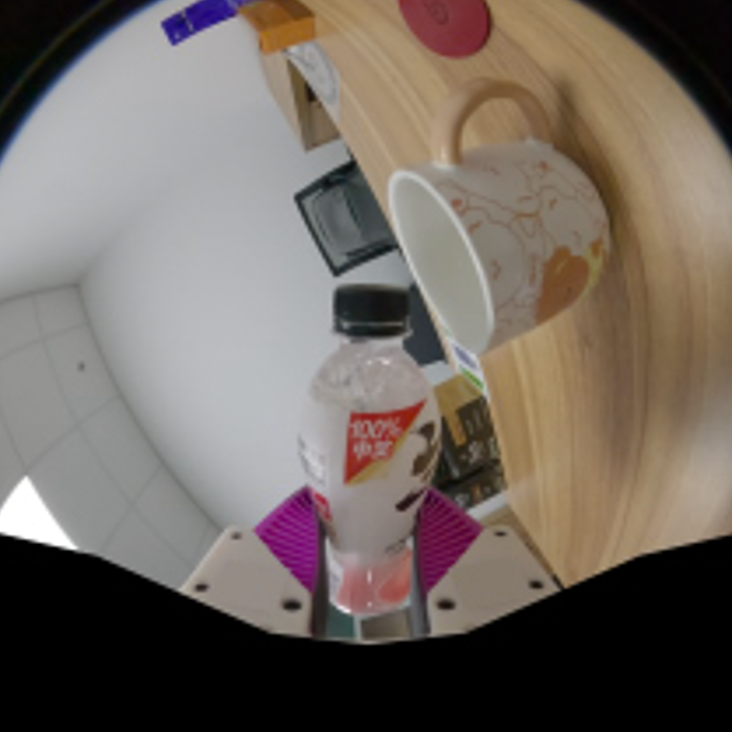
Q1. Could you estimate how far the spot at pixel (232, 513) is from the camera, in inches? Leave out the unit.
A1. 78.3

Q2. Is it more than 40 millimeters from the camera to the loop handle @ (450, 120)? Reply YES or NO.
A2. YES.

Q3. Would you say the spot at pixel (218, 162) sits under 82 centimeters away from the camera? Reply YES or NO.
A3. NO.

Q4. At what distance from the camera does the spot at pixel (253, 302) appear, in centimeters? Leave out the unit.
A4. 157.0

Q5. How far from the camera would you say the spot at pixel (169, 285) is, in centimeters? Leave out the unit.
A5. 149.3

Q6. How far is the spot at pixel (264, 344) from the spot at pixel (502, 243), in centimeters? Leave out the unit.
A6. 167.8

